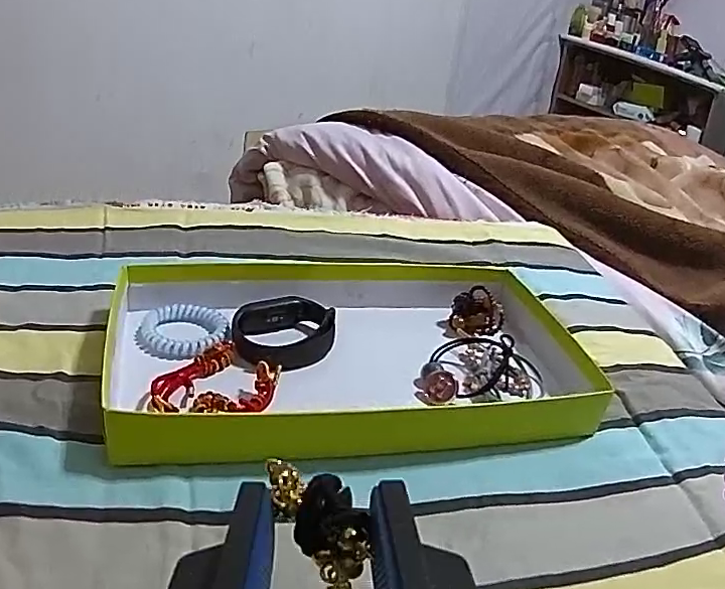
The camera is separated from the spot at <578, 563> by 26.4cm.
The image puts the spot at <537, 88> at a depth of 241.6cm.
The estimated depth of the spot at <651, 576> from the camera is 25.9cm.
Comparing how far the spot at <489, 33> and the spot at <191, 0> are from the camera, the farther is the spot at <489, 33>.
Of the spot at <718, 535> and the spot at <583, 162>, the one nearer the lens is the spot at <718, 535>.
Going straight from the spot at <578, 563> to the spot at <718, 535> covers 9.9cm.
